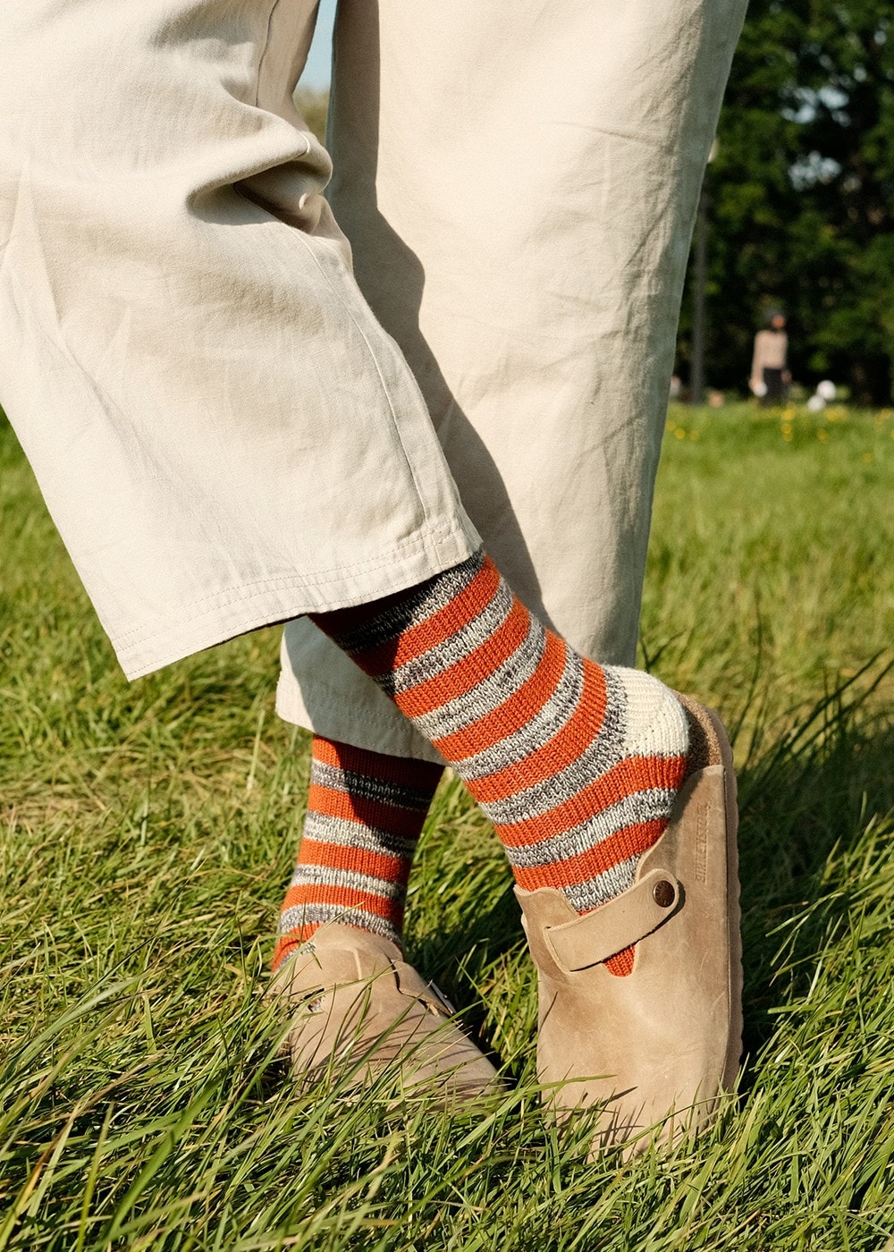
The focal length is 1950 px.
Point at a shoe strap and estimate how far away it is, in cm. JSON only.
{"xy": [615, 923], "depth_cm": 105.9}
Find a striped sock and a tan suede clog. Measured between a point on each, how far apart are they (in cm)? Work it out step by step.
Striped sock: at (527, 729), depth ≈ 105.1 cm
Tan suede clog: at (670, 978), depth ≈ 106.8 cm
Offset in the image plane ≈ 15.9 cm
Depth offset = 106.8 - 105.1 = 1.7 cm
Total distance = √(offset in the image plane² + depth offset²) = √(15.9² + 1.7²) = 16.0 cm
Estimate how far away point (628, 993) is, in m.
1.07
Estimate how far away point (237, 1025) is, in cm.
102.4
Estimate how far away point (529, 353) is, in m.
1.12
